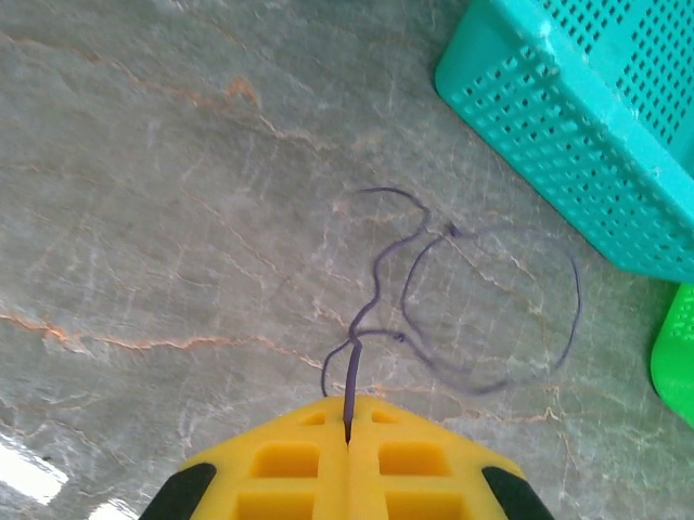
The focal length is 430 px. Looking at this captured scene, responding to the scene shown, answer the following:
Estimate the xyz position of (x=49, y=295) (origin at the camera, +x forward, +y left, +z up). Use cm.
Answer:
(18.9, 13.1, -1.5)

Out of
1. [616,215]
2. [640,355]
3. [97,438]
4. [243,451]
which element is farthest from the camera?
[640,355]

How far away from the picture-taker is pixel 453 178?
26.7 cm

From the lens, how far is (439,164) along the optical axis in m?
0.27

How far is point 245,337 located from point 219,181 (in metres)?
0.08

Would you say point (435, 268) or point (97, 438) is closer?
point (97, 438)

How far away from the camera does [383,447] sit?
0.232 feet

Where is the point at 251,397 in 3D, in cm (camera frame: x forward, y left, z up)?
(21.5, 4.6, -6.9)

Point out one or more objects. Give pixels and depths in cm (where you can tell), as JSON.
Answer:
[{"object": "green basket", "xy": [679, 358], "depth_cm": 28.3}, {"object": "teal basket", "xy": [564, 152], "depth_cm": 22.2}, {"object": "cables", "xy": [377, 285]}, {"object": "grey stone-look table", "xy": [152, 217], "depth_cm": 20.7}]

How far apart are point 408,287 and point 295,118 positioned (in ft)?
0.38

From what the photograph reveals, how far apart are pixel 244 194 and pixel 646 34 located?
0.35 metres

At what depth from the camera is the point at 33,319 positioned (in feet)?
0.61

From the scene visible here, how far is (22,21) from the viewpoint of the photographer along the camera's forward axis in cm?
19.5

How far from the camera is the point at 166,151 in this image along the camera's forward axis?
21.1cm

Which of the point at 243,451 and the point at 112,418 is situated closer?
the point at 243,451

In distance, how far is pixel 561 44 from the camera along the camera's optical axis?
16.1cm

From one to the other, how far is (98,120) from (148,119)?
0.02 metres

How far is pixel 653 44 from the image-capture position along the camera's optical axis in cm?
33.4
